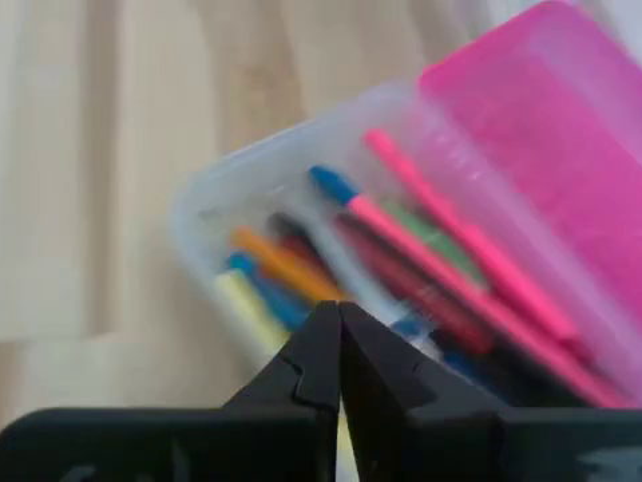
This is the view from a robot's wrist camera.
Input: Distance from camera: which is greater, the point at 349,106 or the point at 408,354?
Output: the point at 349,106
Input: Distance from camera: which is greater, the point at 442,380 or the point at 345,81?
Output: the point at 345,81
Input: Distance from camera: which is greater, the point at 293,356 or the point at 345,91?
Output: the point at 345,91
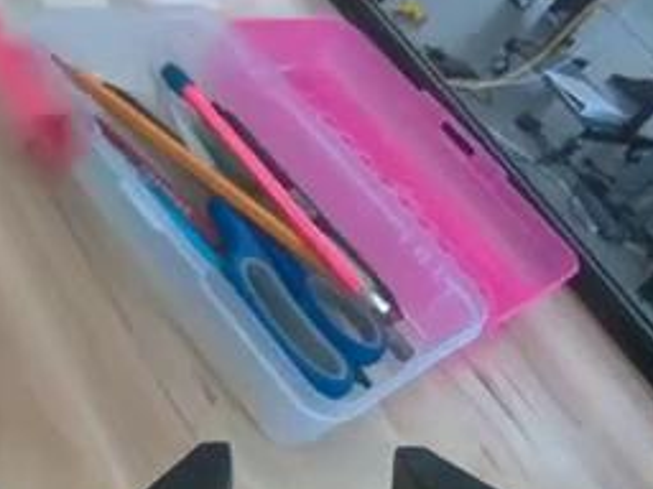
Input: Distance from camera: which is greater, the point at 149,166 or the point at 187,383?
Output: the point at 149,166
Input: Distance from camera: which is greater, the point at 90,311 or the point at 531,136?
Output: the point at 531,136
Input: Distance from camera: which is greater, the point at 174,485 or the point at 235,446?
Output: the point at 235,446
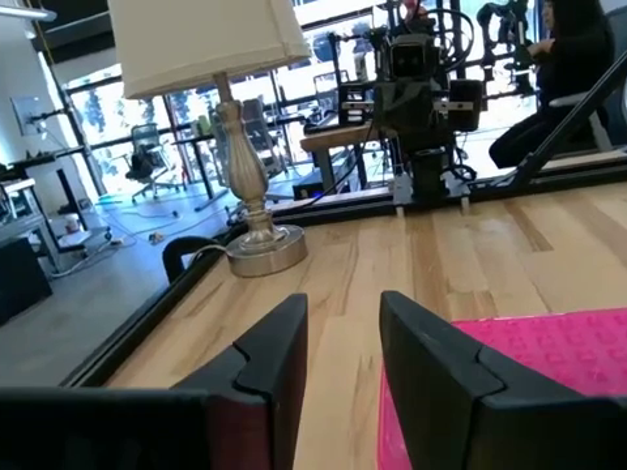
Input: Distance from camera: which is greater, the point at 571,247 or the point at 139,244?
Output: the point at 139,244
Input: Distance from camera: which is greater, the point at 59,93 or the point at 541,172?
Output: the point at 59,93
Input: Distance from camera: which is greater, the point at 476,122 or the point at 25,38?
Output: the point at 25,38
